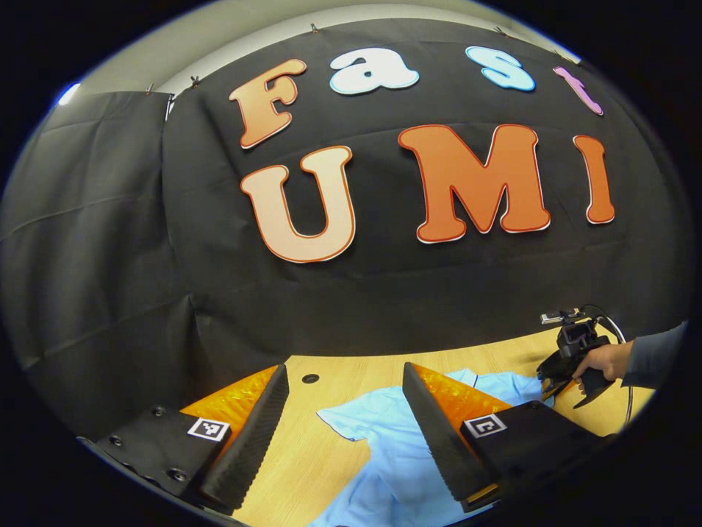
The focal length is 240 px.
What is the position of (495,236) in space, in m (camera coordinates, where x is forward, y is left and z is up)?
(0.506, -0.363, 0.077)

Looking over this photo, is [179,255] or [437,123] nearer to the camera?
[437,123]

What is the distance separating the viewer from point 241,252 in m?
0.676

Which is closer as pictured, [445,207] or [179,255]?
[445,207]

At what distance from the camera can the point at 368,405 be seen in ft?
1.533

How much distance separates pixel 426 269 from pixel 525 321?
39.6 centimetres

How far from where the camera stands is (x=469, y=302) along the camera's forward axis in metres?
0.582

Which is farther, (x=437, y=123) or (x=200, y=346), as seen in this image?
(x=200, y=346)

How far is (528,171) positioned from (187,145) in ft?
3.233

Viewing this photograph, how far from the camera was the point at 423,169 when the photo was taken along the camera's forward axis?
0.491m

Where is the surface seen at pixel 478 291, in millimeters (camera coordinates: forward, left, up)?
(565, -343, -83)

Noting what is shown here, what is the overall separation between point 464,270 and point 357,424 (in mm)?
495

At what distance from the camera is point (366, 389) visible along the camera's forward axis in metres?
0.546

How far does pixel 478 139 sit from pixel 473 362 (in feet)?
2.217

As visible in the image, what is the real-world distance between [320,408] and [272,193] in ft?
2.163

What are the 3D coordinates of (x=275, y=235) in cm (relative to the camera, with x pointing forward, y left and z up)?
(63.6, 21.3, 9.2)

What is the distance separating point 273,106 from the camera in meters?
0.501

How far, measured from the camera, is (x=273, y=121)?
0.517m

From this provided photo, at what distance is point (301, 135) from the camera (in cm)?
52.3

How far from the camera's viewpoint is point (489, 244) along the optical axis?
52.0cm

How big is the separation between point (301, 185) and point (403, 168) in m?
0.262
